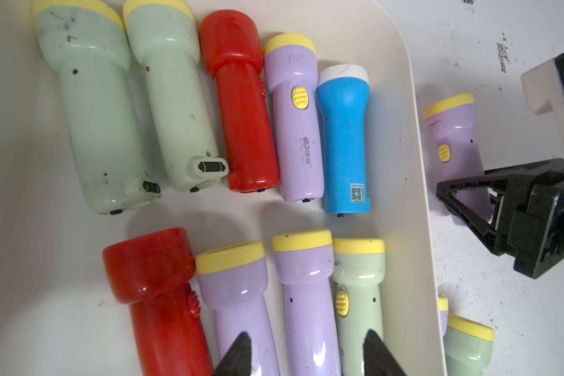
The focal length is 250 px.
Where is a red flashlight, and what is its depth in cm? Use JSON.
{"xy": [230, 43], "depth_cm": 17.7}
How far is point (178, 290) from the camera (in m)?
0.148
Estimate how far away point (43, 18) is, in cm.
14.1
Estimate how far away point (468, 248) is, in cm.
28.6
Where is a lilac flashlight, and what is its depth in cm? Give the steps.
Position in the image: (304, 253)
Edges: (286, 331), (335, 325)
Apparent size = √((335 − 286)² + (331 − 325)²) = 49 px
Real size ≈ 3.5 cm
Distance from the camera = focal length × real size / apparent size = 250 × 3.5 / 49 = 17.9 cm
